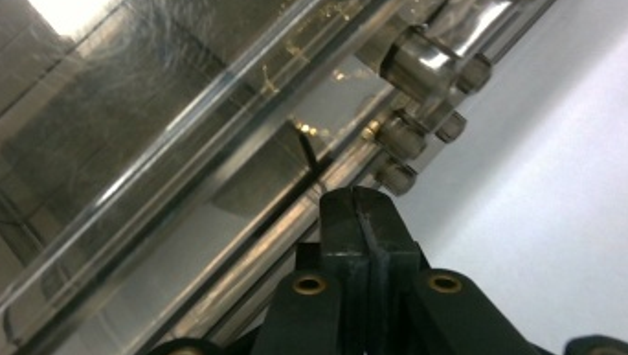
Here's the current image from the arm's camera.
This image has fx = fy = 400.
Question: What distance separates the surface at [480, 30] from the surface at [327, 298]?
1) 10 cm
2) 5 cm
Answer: 2)

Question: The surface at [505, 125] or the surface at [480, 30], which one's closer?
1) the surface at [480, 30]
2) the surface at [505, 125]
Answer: 1)

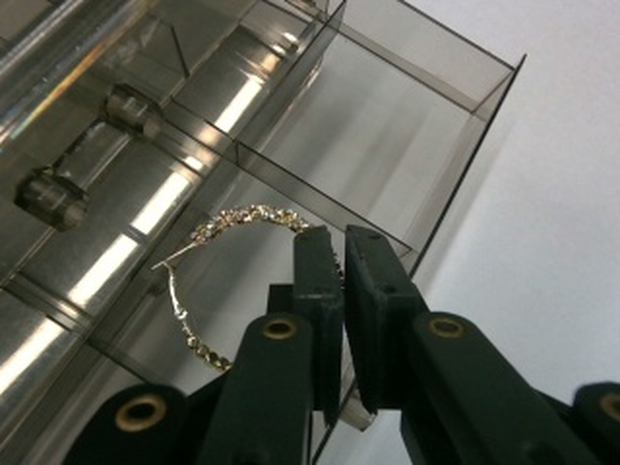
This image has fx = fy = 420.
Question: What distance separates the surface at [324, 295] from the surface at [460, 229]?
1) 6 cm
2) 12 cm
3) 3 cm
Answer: 2)

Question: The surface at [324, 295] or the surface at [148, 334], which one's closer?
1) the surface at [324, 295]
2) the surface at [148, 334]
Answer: 1)

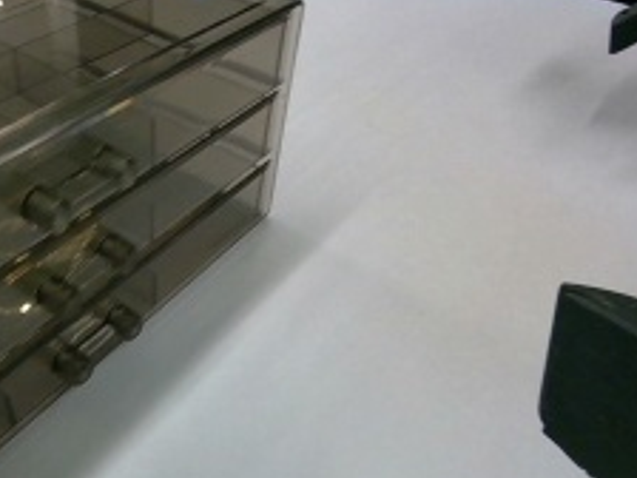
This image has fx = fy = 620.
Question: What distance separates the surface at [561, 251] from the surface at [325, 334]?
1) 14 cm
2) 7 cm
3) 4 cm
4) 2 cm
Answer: 1)

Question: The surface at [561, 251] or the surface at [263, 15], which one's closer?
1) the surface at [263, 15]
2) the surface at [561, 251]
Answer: 1)

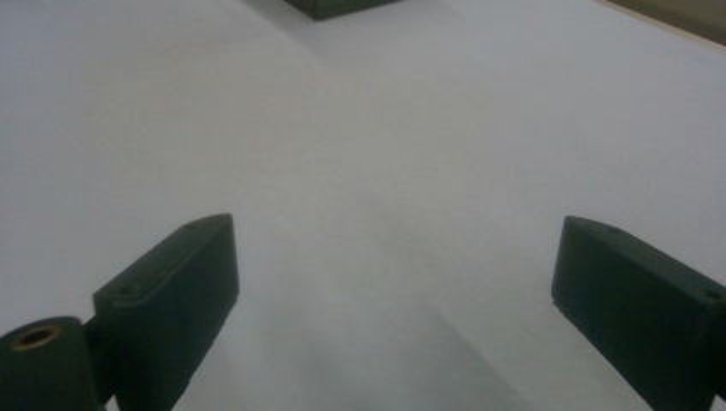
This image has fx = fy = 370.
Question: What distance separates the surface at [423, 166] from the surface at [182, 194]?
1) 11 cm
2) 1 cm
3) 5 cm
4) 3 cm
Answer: 1)

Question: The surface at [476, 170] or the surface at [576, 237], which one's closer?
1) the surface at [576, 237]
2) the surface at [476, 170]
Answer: 1)

